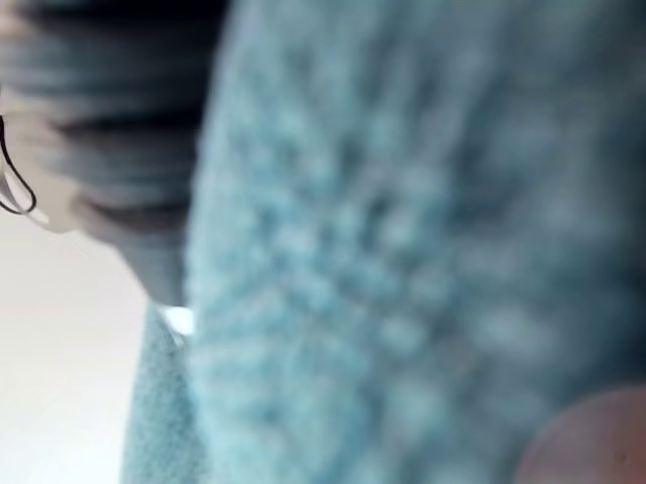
depth of point (458, 133) -> Along the camera's viewing axis, point (458, 133) is 90 millimeters out.
From point (259, 285), how far is point (206, 366)? -> The Euclidean distance from point (259, 285) to point (206, 366) measures 25 millimeters.
Point (510, 162) is how far from the camera? -> Point (510, 162) has a depth from the camera of 81 millimeters.
For this image, determine the depth of point (154, 265). -> Point (154, 265) is at a depth of 97 millimeters.
